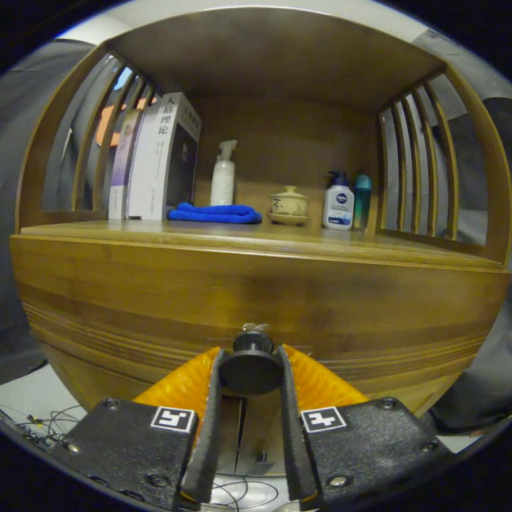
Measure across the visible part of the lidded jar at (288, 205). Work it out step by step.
Actual size ~ 6.8 cm
Opposite edges: (270, 203), (307, 207)
Size in the image = sqrt((307 - 270)**2 + (207 - 203)**2) = 37 px
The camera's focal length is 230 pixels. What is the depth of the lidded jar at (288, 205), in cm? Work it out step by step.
Depth = focal length * actual size / size in the image = 230 * 6.8 / 37 = 42.3 cm
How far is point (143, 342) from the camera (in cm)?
15.4
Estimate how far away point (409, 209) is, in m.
0.342
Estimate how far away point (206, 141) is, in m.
0.444
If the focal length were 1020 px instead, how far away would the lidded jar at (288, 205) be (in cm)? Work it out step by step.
Depth = focal length * actual size / size in the image = 1020 * 6.8 / 37 = 187.5 cm
